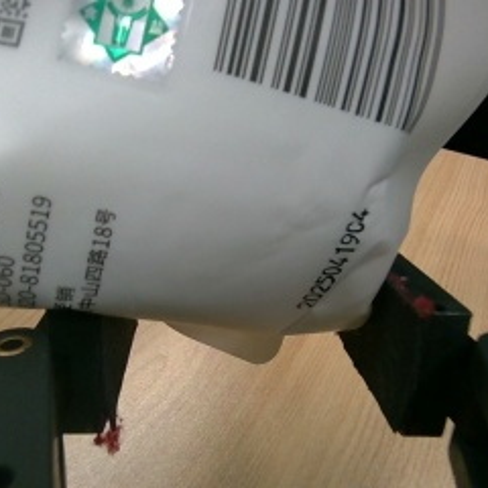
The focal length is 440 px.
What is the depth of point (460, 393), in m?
0.066
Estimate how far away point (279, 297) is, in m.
0.062
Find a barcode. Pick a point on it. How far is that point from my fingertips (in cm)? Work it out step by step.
Where the fingertips would meet: pixel (231, 273), depth: about 11.4 cm
Barcode: pixel (344, 53), depth: about 5.2 cm
Ahead = object depth - fingertip depth = 5.2 - 11.4 = -6.2 cm
Right of the fingertips: about 0.8 cm
Down from the fingertips: about -3.0 cm
Distance = sqrt(ahead^2 + right^2 + down^2) = sqrt((-6.2)^2 + 0.8^2 + (-3.0)^2) = 6.9 cm
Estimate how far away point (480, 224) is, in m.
0.258
